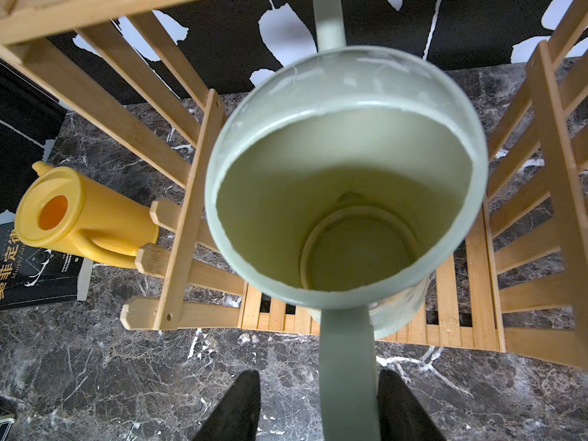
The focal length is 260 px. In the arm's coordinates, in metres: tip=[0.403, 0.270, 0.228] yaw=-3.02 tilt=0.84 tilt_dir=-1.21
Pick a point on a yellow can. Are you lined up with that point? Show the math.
Yellow can: at (76, 217)
Where the gripper would land if it went straight down: (363, 349)
Gap right in the picture ≈ -0.300 m
Gap up in the picture ≈ 0.126 m
Picture right, in the arm's axes = (cos(yaw), sin(yaw)) = (cos(-3.02), sin(-3.02)) = (-0.993, -0.121)
Picture up, in the arm's axes = (-sin(yaw), cos(yaw)) = (0.121, -0.993)
Move = gap right * picture right + gap up * picture up = -0.300 * (-0.993, -0.121) + 0.126 * (0.121, -0.993) = (0.313, -0.089) m
New position = tip + move = (0.403, 0.270) + (0.313, -0.089) = (0.716, 0.181) m
Distance to move = sqrt(0.313^2 + (-0.089)^2) = 0.325 m
Lined up (within 0.02 m)? 0.325 >= 0.02, so no
